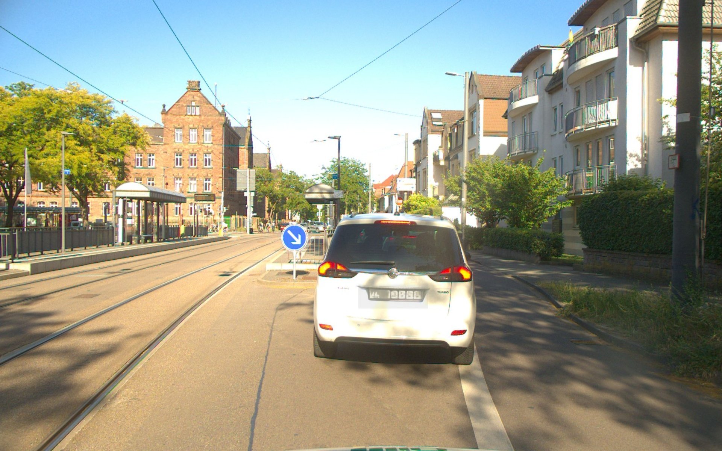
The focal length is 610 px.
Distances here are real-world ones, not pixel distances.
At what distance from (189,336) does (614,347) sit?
5758 millimetres

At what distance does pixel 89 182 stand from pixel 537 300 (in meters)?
47.5

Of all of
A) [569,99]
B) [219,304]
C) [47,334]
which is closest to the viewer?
[47,334]

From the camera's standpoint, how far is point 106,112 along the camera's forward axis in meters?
56.1

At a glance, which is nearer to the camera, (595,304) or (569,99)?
(595,304)

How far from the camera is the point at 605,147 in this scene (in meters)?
27.0

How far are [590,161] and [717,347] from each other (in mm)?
23883

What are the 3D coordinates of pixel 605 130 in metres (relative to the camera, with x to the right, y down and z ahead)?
(10.58, -3.87, 26.95)

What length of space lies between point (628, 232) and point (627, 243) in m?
0.42

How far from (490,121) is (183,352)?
149ft

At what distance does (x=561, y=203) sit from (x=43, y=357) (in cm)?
2491

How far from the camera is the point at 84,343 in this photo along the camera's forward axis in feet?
25.4

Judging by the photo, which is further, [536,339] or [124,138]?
[124,138]

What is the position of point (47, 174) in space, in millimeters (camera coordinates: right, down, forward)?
(-26133, -3708, 49694)

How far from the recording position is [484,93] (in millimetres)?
50224

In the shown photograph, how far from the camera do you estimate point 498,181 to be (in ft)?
100

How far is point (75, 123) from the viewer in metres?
51.8

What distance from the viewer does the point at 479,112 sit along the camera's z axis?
164 ft

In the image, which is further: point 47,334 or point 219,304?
point 219,304

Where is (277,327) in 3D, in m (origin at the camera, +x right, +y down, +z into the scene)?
(-1.33, 1.50, 9.05)

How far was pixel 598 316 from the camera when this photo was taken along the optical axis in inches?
392

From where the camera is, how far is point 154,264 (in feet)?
73.6

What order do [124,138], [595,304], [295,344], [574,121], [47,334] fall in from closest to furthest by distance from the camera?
[295,344]
[47,334]
[595,304]
[574,121]
[124,138]
